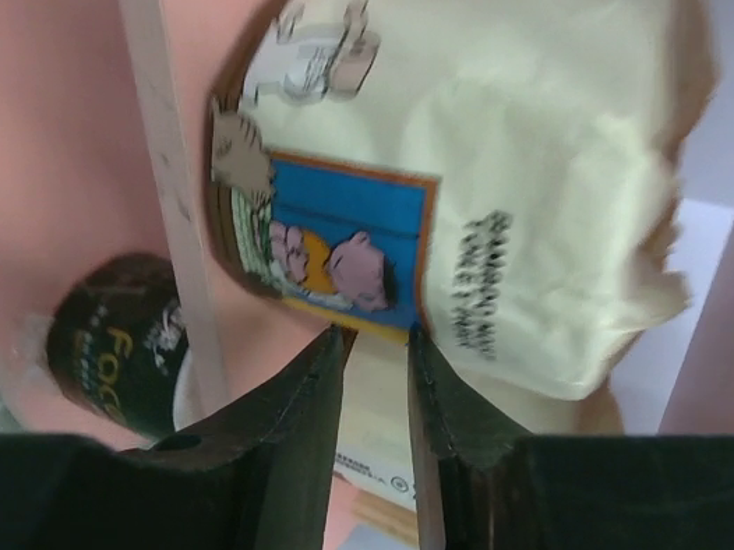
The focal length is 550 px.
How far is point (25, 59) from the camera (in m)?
0.258
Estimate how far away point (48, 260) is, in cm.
29.2
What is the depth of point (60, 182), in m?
0.288
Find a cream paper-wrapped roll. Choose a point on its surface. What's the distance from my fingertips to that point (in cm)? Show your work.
Where the fingertips would meet: pixel (373, 341), depth ≈ 14.9 cm
Cream paper-wrapped roll: pixel (445, 140), depth ≈ 12.1 cm
Ahead = object depth - fingertip depth = 12.1 - 14.9 = -2.8 cm
Right of the fingertips ≈ 1.7 cm
Down from the fingertips ≈ -4.8 cm
Total distance = √(ahead² + right² + down²) = √((-2.8)² + 1.7² + (-4.8)²) = 5.8 cm
